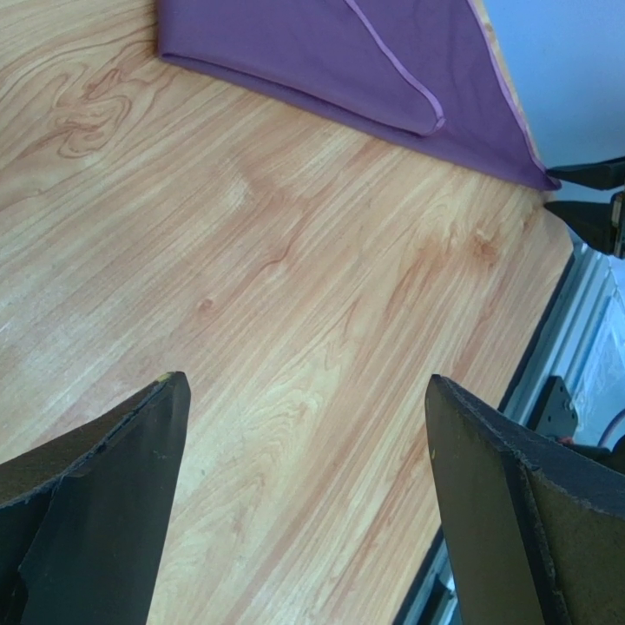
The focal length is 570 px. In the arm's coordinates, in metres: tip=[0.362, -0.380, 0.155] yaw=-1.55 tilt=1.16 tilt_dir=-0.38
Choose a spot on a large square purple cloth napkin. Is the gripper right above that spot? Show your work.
Large square purple cloth napkin: pixel (380, 63)
Going straight down, the gripper lands at: (98, 387)
Error right in the picture ≈ 0.184 m
Error up in the picture ≈ 0.228 m
Picture right, in the arm's axes = (cos(yaw), sin(yaw)) = (cos(-1.55), sin(-1.55)) = (0.021, -1.000)
Picture up, in the arm's axes = (-sin(yaw), cos(yaw)) = (1.000, 0.021)
Move = error right · picture right + error up · picture up = 0.184 · (0.021, -1.000) + 0.228 · (1.000, 0.021) = (0.232, -0.179) m
Goal = tip + move = (0.362, -0.380) + (0.232, -0.179) = (0.594, -0.559) m
Distance to move = √(0.232² + (-0.179)²) = 0.293 m
Lined up (within 0.02 m)? 0.293 ≥ 0.02, so no
